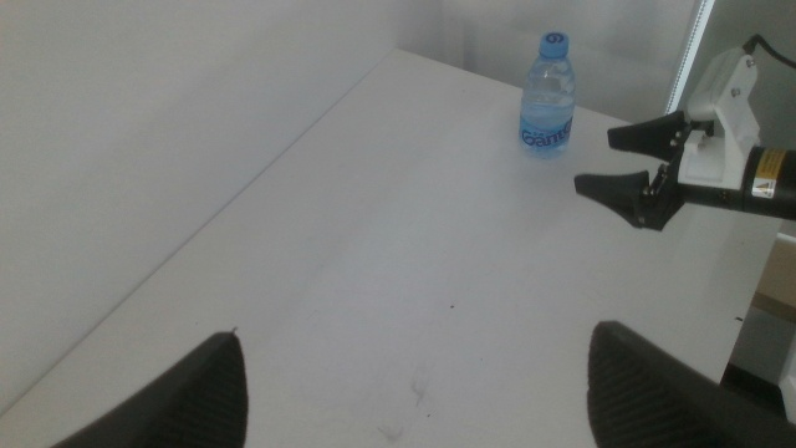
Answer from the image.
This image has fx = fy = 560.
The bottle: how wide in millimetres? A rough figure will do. About 59 mm
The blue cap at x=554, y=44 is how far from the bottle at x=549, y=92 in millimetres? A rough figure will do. About 56 mm
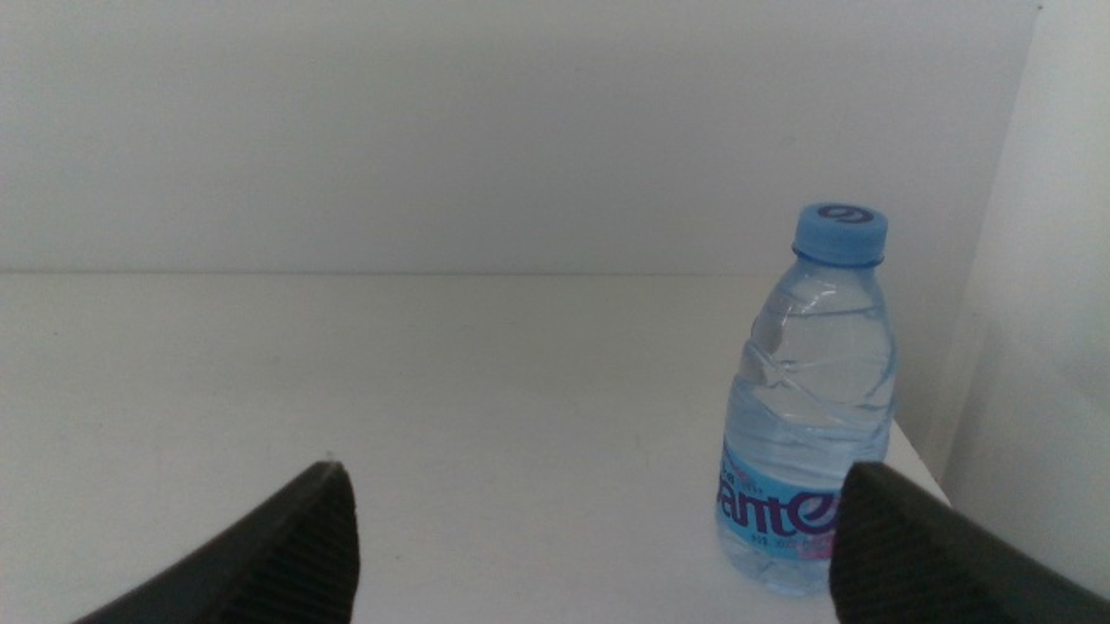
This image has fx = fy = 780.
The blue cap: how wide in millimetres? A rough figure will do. About 30 mm
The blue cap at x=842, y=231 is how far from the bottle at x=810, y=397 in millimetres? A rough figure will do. About 64 mm
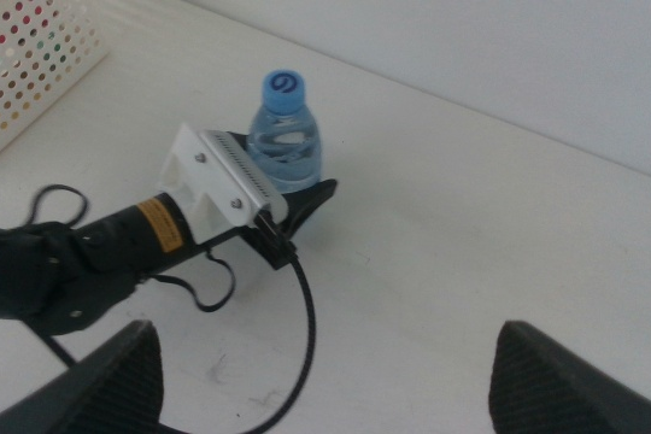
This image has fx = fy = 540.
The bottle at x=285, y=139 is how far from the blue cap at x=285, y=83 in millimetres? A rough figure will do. About 40 mm
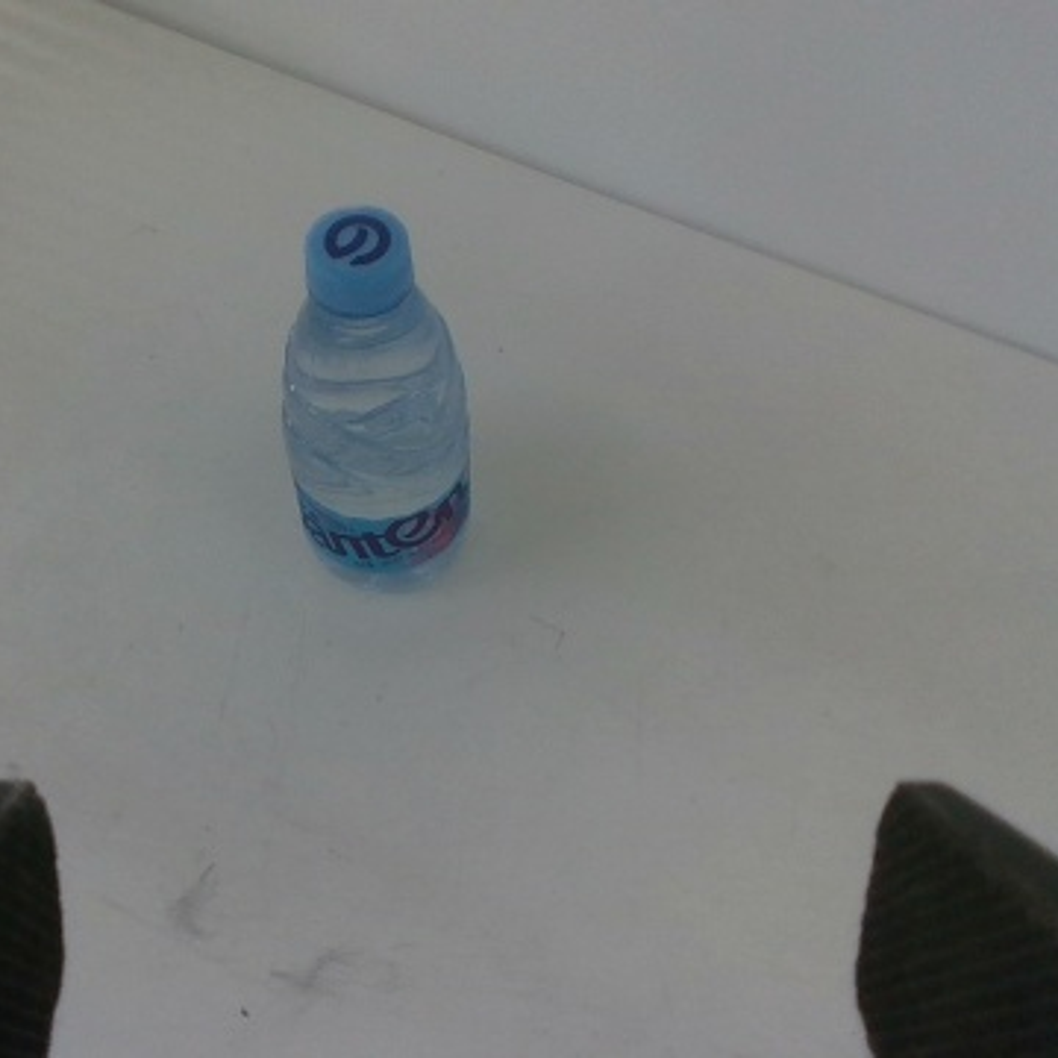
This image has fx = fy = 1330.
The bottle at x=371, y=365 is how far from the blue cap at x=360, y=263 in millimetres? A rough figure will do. About 37 mm
